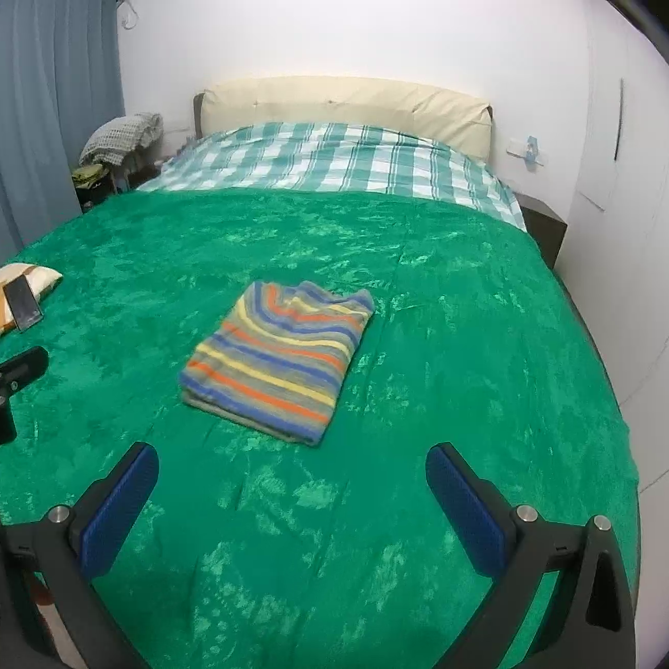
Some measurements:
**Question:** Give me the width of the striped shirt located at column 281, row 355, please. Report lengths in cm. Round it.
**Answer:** 19cm

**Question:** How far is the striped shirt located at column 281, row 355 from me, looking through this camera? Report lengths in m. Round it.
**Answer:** 0.43m

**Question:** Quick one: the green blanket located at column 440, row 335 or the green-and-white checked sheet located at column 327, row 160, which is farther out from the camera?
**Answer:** The green-and-white checked sheet

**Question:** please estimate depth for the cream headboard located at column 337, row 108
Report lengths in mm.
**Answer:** 1200mm

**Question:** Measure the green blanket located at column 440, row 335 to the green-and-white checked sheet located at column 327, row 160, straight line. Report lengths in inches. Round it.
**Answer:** 42in

